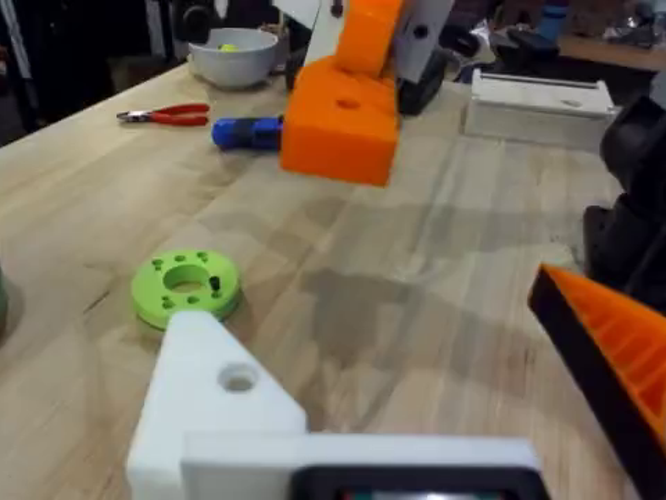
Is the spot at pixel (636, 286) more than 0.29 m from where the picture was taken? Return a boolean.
true

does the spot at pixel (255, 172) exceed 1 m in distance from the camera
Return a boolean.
false

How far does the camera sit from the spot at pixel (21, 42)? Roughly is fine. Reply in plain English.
The range from the camera to the spot at pixel (21, 42) is 2.03 m.

